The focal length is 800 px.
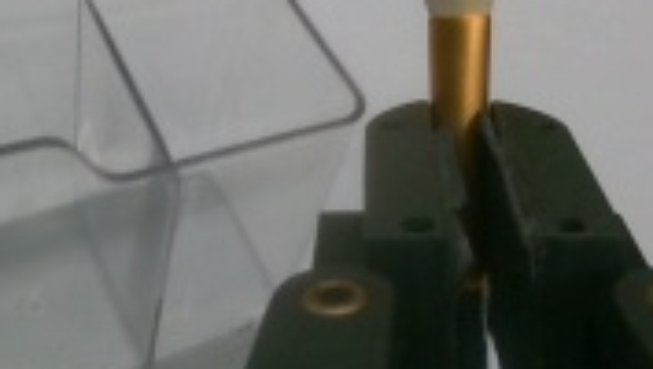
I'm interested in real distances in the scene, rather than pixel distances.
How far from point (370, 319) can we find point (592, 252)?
23mm

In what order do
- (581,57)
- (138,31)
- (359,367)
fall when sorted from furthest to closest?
(581,57), (138,31), (359,367)

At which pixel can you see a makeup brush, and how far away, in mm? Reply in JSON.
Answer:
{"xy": [455, 9], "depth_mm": 91}

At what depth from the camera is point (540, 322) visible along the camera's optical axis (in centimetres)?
7.7

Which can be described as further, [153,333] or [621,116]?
[621,116]

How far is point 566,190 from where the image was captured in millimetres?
82

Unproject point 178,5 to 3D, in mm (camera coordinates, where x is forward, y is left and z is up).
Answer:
(188, 34, 42)

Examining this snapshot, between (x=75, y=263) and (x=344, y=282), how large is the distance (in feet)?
0.34

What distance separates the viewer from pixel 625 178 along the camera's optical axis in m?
0.30

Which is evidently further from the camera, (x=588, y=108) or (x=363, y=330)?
(x=588, y=108)

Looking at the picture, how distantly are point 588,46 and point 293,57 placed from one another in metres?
0.21

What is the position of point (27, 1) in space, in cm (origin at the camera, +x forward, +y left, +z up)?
(17.3, 6.3, 3.9)

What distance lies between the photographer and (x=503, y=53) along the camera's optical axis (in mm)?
335

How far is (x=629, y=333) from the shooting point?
0.07m

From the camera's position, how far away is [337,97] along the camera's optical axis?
17.3cm

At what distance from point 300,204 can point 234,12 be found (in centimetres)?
4.8

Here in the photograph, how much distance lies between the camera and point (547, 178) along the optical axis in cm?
8.4

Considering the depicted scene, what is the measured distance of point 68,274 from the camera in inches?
6.46
